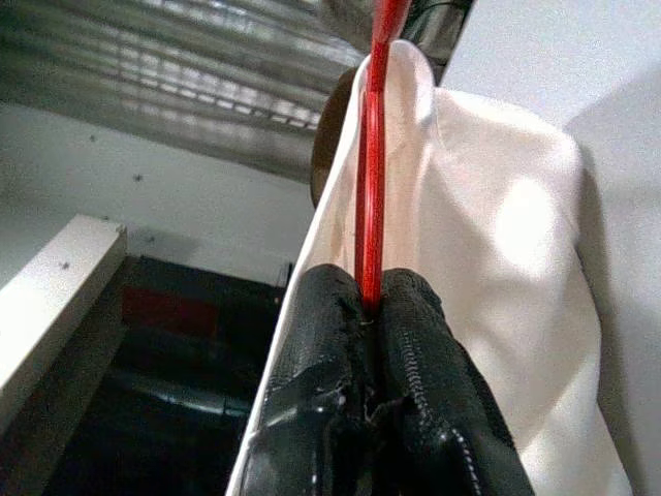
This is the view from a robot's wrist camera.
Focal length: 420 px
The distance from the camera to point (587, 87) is 24.7 cm.
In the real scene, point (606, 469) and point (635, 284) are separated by 8.0 cm, point to point.
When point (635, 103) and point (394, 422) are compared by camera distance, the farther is point (635, 103).
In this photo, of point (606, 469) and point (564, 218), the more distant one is point (564, 218).
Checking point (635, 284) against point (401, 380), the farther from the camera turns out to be point (635, 284).
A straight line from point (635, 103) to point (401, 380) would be 22.8 cm long.
